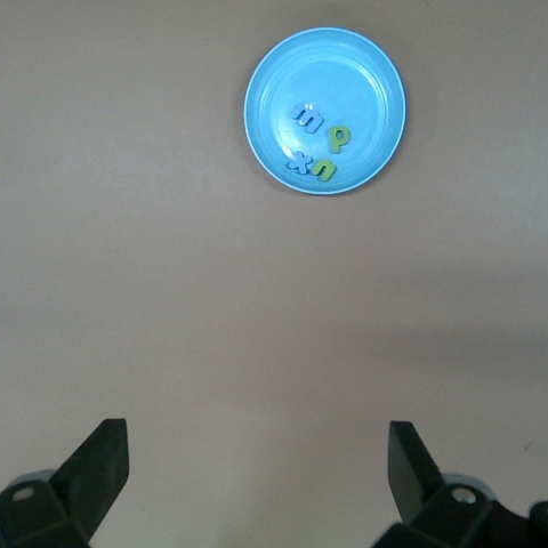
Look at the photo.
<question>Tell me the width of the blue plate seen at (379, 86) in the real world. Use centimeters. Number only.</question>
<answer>20.0</answer>
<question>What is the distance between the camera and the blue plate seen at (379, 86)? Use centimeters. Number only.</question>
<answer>54.6</answer>
